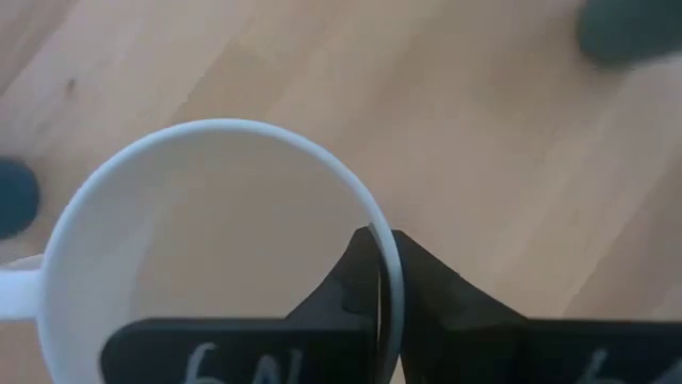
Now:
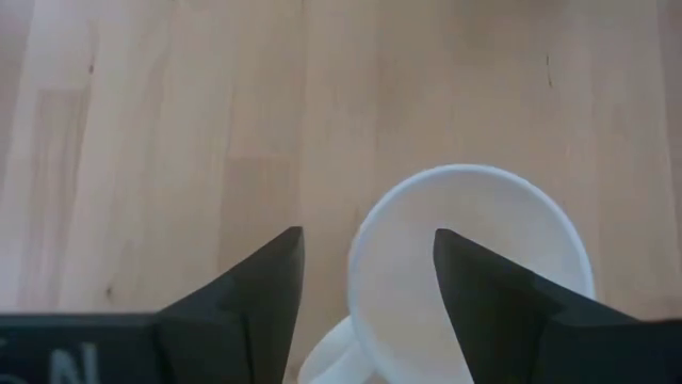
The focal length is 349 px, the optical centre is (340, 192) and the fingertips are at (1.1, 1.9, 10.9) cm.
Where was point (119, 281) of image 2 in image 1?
[84, 84]
